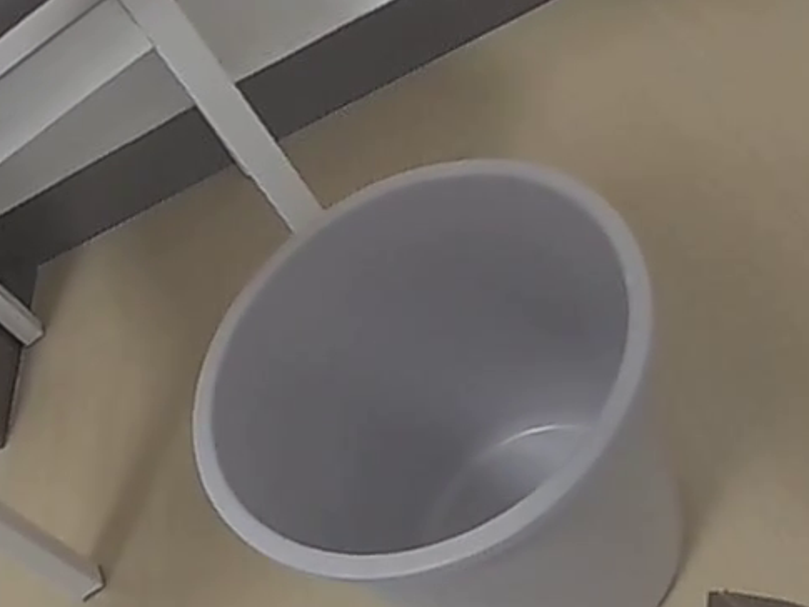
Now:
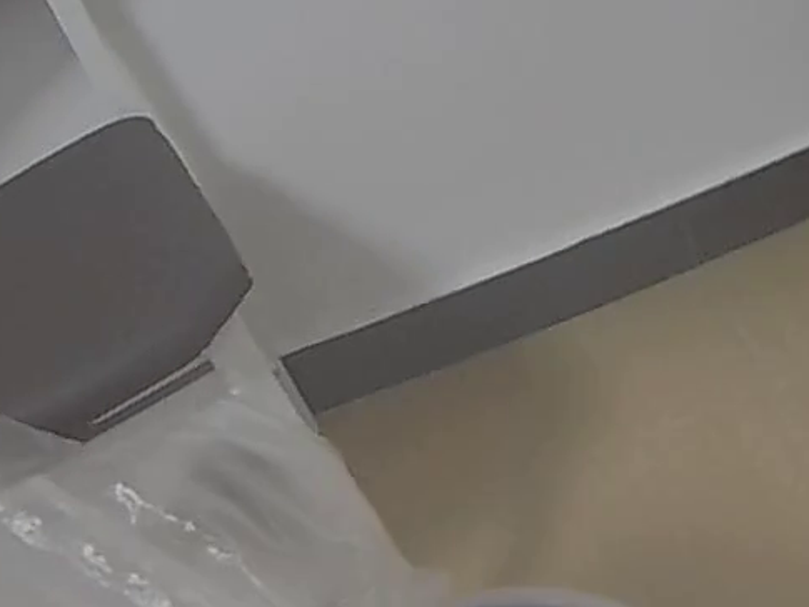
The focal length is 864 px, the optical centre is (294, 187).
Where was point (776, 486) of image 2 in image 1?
[700, 138]
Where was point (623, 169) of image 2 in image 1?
out of view
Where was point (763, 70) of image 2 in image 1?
out of view
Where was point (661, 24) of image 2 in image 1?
out of view
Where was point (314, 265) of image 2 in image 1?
out of view
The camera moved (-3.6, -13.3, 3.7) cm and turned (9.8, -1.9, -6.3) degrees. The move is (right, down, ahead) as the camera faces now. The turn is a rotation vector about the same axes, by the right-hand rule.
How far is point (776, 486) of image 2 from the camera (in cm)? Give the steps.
In image 1: (700, 138)
Lens distortion: too large to triangulate
Depth by eye ≈ 64.3 cm
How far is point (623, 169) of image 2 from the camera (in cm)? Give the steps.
In image 1: out of view, so can't triangulate
Depth by eye ≈ 84.6 cm
